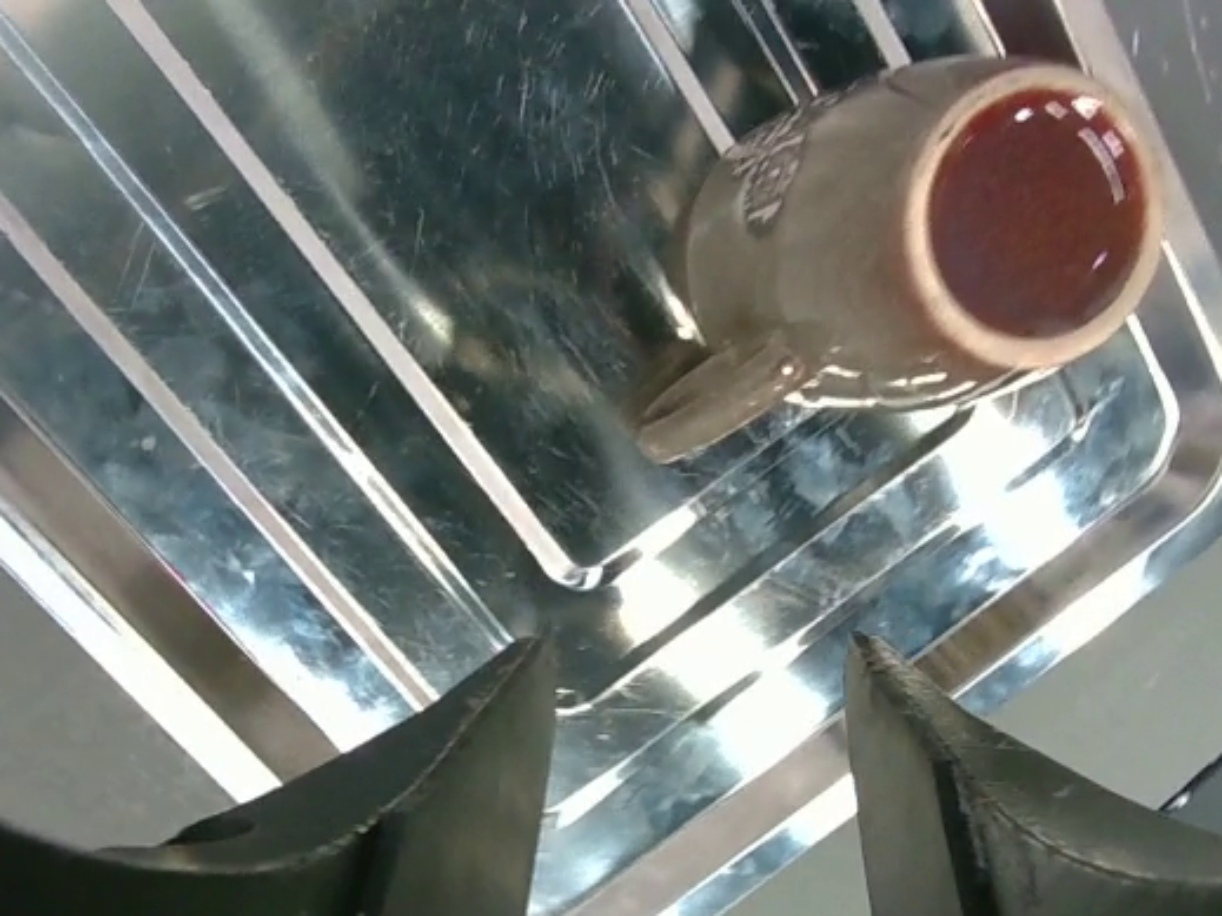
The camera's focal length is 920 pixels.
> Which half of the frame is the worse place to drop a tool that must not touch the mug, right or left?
right
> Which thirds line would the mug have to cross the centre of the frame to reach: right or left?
left
